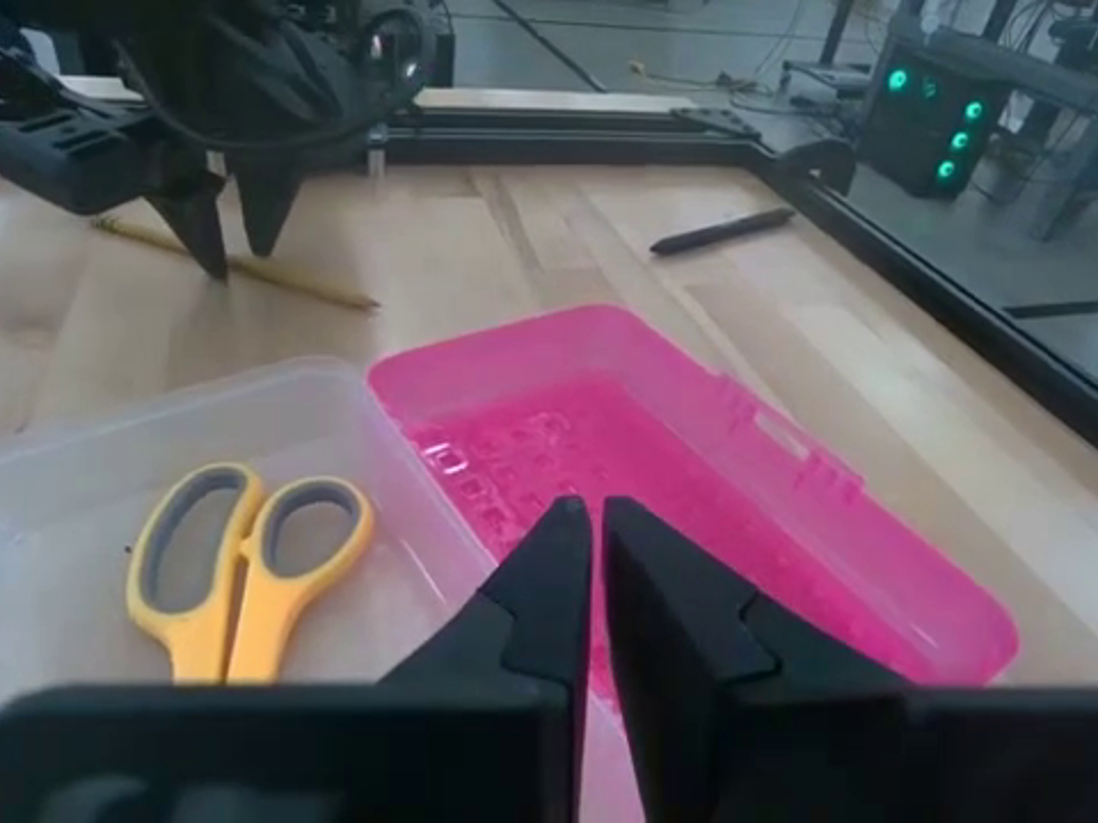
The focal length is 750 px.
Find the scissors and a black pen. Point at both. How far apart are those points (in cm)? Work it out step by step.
Scissors: at (223, 652), depth ≈ 21.3 cm
Black pen: at (772, 218), depth ≈ 53.3 cm
Difference across the image ≈ 33.4 cm
Depth difference = 53.3 - 21.3 = 32.0 cm
Distance = √(difference across the image² + depth difference²) = √(33.4² + 32.0²) = 46.3 cm
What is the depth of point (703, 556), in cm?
8.3
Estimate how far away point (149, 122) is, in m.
0.323
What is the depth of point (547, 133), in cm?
58.7
